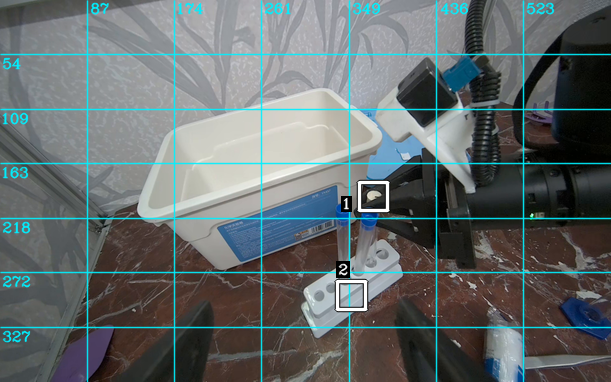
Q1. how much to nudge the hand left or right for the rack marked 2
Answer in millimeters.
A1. right: 63

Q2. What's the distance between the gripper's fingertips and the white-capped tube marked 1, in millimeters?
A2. 162

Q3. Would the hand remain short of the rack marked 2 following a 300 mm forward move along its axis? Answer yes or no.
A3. No

